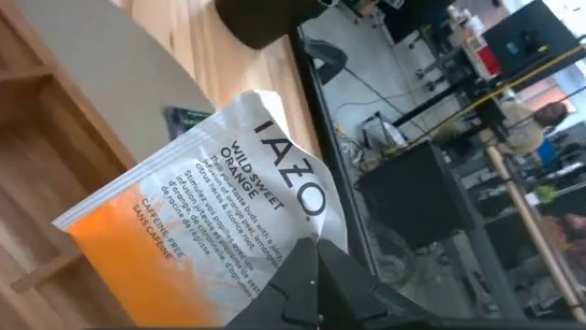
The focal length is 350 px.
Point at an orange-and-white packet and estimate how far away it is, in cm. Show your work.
Pixel: (188, 230)
Opposite edges: (113, 291), (313, 158)
Size in pixels = √((313 − 113)² + (291 − 158)²) = 240 px
Actual size ≈ 7.6 cm
Depth = focal length × actual size ÷ size in pixels = 350 × 7.6 ÷ 240 = 11.1 cm
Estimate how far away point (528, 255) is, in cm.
224.2
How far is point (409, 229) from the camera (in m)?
2.148
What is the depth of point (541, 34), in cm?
219.2
